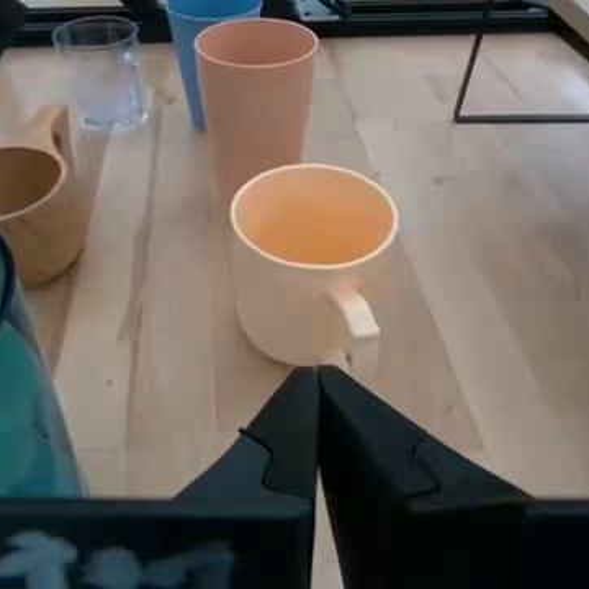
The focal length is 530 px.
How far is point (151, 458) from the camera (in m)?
0.27
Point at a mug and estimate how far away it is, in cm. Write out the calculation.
Pixel: (313, 213)
Endpoints: (292, 364), (322, 165)
Size in pixels = √((322 − 292)² + (364 − 165)²) = 201 px
Real size ≈ 11.3 cm
Distance from the camera = focal length × real size / size in pixels = 530 × 11.3 / 201 = 29.8 cm
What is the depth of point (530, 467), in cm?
27.1
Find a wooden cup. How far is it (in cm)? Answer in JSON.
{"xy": [15, 185], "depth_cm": 37.3}
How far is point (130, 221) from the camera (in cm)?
40.6
